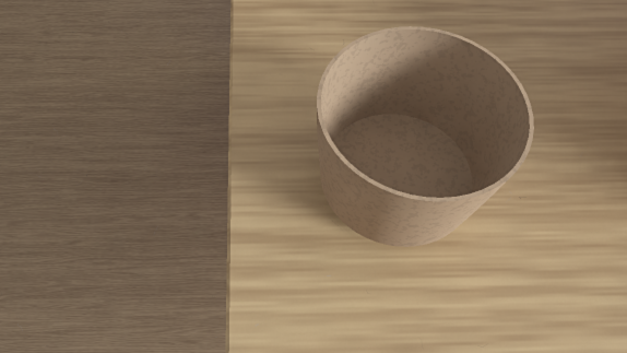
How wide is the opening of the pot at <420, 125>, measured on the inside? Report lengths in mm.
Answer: 105
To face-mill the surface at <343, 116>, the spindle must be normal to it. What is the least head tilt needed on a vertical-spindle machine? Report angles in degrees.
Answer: 83
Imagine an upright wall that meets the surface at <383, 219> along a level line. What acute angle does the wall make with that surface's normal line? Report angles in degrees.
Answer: 83
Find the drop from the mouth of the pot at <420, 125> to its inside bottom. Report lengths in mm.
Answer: 66
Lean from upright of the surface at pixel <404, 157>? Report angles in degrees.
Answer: 90
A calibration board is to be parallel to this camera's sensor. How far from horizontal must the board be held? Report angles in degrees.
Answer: 31
